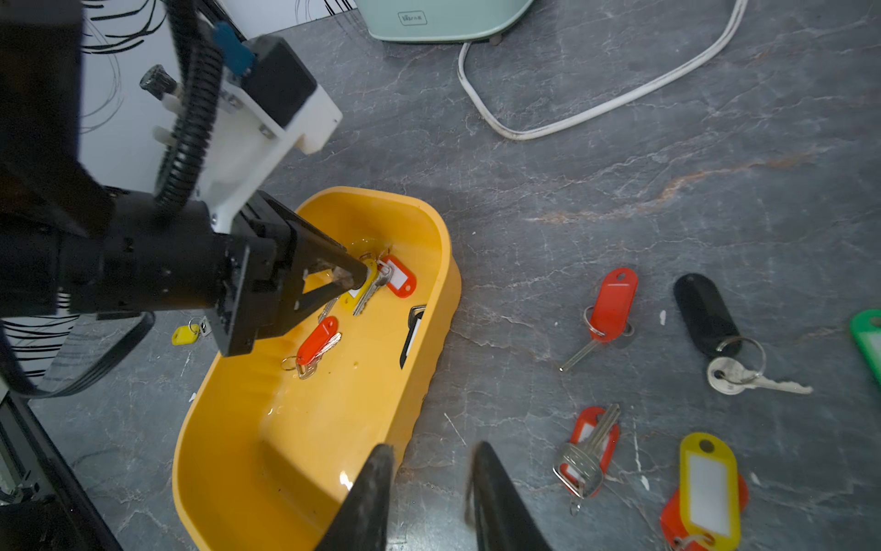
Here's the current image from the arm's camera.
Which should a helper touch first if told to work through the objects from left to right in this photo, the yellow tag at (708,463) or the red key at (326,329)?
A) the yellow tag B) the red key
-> B) the red key
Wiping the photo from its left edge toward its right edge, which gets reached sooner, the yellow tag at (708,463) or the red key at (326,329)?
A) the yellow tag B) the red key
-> B) the red key
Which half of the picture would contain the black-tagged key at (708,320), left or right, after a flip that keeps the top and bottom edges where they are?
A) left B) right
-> A) left
